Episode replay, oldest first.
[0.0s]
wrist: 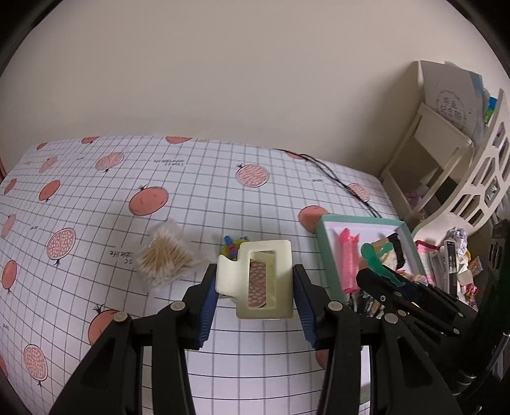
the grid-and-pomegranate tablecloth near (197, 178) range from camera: 344 mm
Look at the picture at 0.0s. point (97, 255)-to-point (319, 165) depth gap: 237 mm
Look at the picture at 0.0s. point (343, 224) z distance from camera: 323 mm
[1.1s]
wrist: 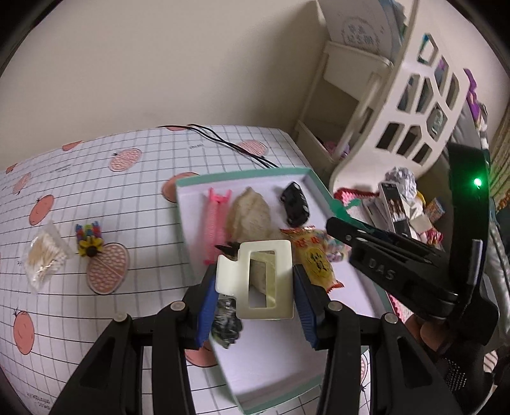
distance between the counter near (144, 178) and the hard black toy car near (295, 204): 245 mm
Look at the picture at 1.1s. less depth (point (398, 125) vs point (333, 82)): point (398, 125)
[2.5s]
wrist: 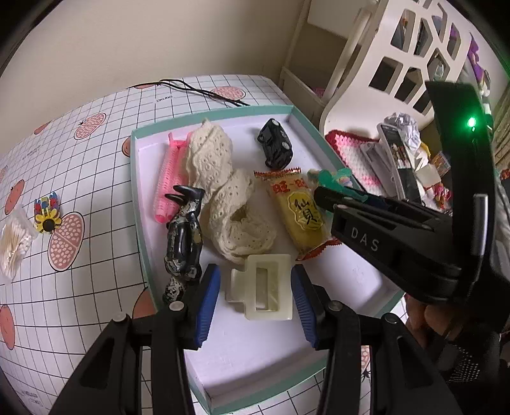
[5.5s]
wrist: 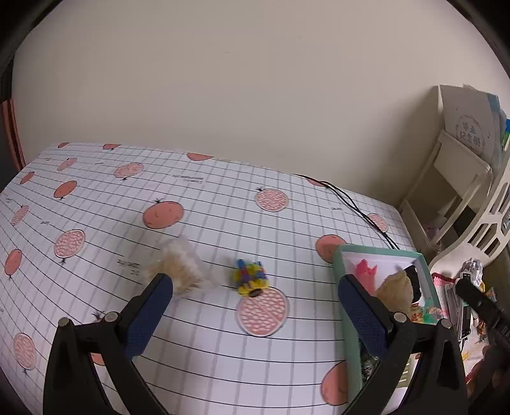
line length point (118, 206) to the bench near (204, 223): 169 mm
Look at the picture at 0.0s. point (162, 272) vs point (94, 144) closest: point (162, 272)
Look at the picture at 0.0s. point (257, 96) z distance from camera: 413 mm
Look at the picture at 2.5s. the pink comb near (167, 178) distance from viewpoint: 169 mm
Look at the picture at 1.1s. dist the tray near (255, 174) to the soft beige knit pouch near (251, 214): 125 mm
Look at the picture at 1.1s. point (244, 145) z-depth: 394 mm
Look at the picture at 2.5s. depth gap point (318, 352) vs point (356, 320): 81 mm
